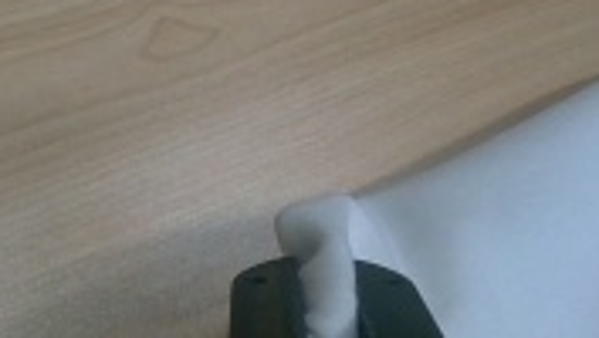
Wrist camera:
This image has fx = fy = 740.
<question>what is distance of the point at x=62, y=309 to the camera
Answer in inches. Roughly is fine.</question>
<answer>5 inches</answer>
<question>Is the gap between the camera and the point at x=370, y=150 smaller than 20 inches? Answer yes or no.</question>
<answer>yes</answer>
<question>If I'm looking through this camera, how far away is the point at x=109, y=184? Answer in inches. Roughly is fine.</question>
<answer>6 inches</answer>
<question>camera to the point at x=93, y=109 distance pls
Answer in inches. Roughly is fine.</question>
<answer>6 inches</answer>
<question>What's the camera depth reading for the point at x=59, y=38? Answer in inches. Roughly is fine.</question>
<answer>6 inches</answer>
